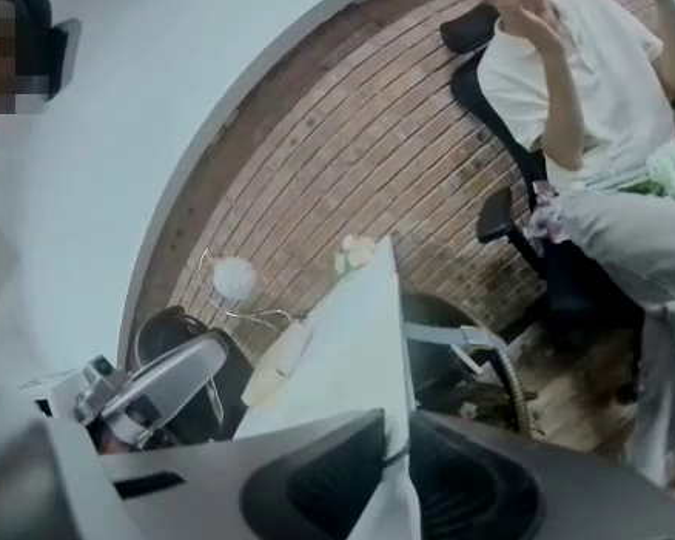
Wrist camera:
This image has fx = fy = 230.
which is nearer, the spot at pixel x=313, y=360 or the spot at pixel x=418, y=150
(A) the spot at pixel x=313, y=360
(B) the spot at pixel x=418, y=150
(A) the spot at pixel x=313, y=360
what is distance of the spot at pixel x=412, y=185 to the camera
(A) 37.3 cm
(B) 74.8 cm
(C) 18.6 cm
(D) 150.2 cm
(B) 74.8 cm
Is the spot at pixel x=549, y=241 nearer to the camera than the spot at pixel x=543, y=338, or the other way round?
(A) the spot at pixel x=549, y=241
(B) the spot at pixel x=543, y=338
(A) the spot at pixel x=549, y=241
